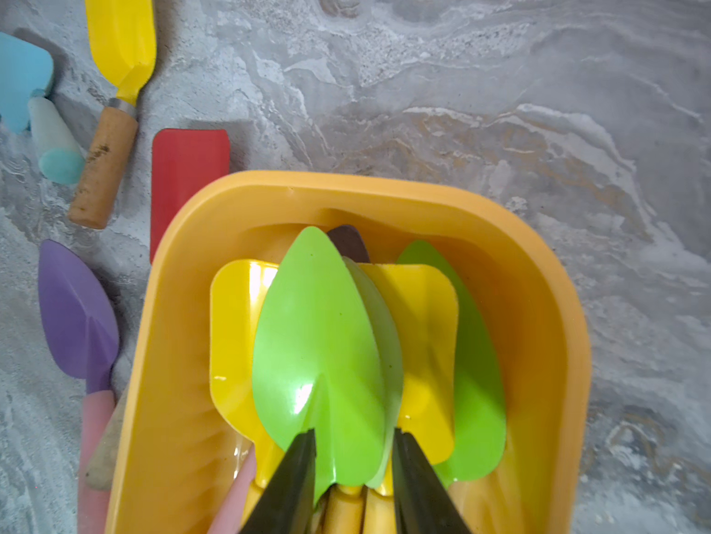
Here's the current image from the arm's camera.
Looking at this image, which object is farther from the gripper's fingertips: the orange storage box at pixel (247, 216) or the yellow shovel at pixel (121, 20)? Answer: yellow shovel
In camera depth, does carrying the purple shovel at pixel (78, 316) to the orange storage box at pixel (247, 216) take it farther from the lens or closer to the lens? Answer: closer
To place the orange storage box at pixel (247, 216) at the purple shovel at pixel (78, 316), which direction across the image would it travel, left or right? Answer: left
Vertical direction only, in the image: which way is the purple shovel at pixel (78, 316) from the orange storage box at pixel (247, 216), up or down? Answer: down
